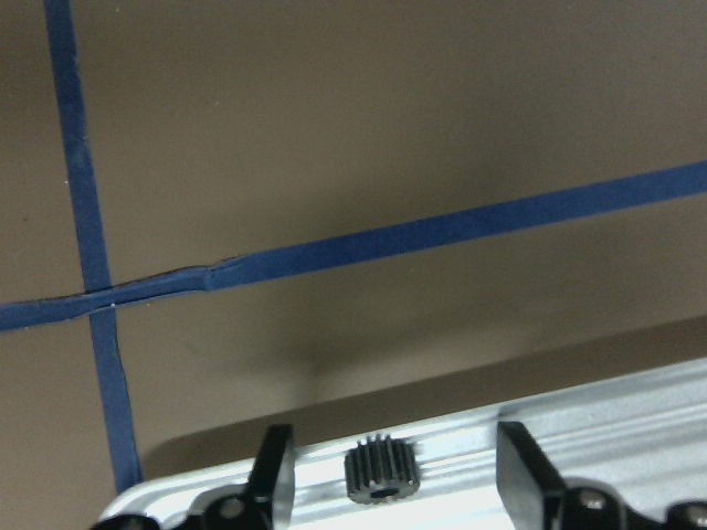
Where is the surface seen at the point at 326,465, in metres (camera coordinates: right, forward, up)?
(-0.009, 0.161, -0.063)

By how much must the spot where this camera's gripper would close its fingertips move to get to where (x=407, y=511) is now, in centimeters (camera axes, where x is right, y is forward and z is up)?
(0.5, 0.3, -2.1)

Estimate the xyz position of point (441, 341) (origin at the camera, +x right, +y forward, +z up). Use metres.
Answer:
(0.028, 0.167, -0.025)

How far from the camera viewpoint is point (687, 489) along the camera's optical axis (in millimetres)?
154

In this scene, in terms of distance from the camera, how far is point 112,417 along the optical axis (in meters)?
0.177

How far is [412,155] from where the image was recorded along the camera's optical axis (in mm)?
173

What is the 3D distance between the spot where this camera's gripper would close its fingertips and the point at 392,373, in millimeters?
23

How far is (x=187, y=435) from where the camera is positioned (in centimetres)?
17.4

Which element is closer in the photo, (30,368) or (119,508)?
(119,508)

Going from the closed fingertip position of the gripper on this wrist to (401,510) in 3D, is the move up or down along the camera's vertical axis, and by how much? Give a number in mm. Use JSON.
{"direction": "down", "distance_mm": 20}

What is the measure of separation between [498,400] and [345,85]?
11.7 centimetres

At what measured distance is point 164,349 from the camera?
17.7 cm

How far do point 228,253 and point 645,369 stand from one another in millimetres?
140

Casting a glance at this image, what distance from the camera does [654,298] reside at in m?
0.161

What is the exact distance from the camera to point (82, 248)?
0.600ft

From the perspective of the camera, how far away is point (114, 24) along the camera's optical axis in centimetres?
18.9

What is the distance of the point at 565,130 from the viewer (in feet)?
0.553

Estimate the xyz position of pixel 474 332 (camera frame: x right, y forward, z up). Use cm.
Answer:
(3.8, 16.6, -2.2)

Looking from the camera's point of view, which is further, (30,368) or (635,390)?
(30,368)

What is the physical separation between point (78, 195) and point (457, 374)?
0.482 feet

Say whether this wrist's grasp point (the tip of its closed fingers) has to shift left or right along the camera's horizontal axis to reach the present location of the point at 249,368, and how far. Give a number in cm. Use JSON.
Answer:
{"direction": "left", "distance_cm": 4.8}

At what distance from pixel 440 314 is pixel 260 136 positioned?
8.7cm

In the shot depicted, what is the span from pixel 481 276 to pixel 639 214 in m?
0.054

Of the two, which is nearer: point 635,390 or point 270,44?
point 635,390

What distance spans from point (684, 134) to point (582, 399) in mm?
91
